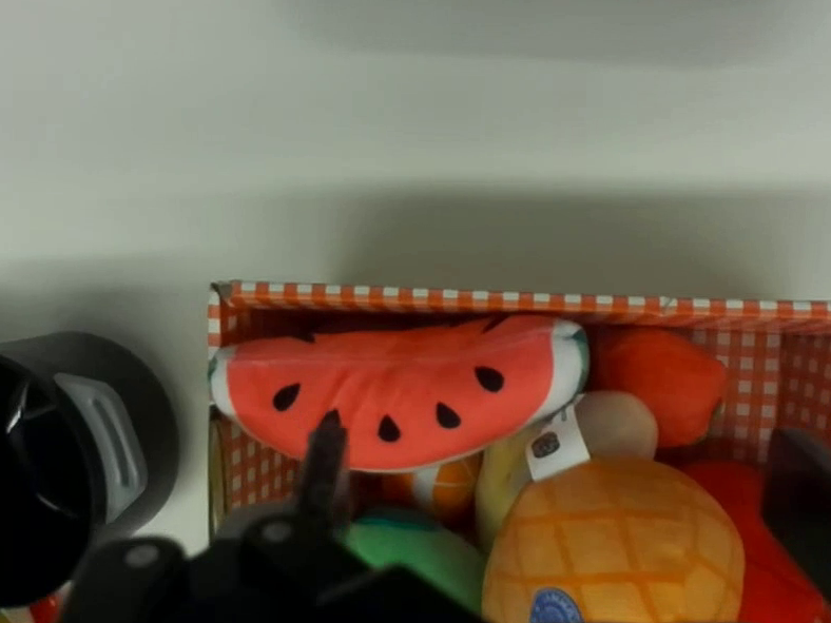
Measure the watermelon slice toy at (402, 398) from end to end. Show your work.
Actual span ≈ 12.8 cm
Edges: (224, 415), (583, 382)
Span in the image = √((583 − 224)² + (415 − 382)²) = 361 px
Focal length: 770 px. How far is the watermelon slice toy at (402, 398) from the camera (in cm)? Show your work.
Distance = focal length × actual span / span in the image = 770 × 12.8 / 361 = 27.3 cm
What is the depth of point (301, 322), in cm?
33.6
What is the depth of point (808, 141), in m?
0.334
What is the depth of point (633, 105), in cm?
34.1
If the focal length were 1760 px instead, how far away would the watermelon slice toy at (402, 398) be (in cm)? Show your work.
Distance = focal length × actual span / span in the image = 1760 × 12.8 / 361 = 62.4 cm
